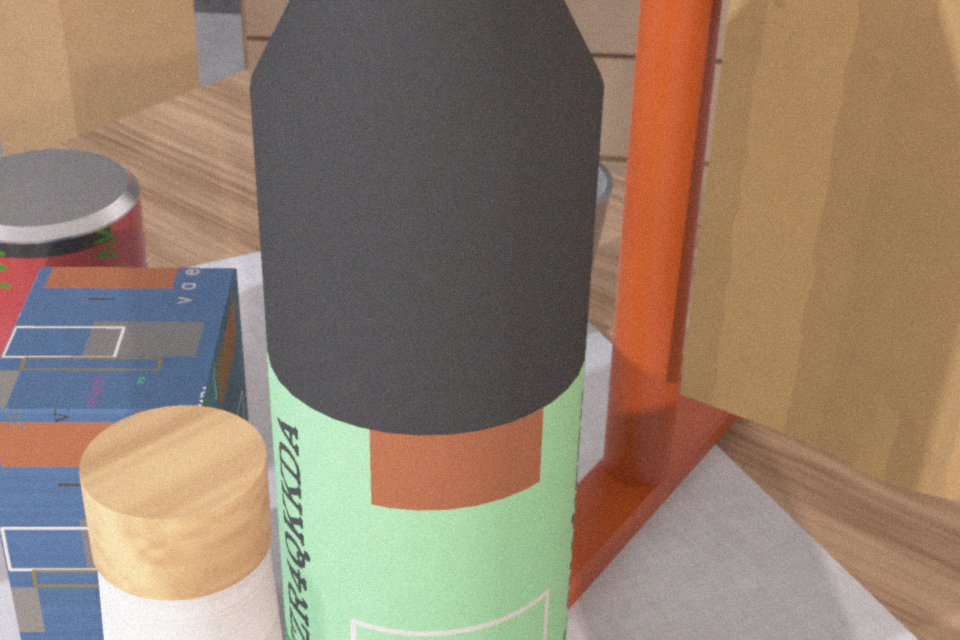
[request] i need the depth for the spot at <762, 79>
In cm, please.
[reply] 46.9cm
[request] Need depth of the spot at <519, 617> from the camera. In cm, please.
[reply] 42.1cm
[request] Now determine: the spot at <52, 137> or the spot at <799, 371>, which is farther from the camera?
[reply] the spot at <52, 137>
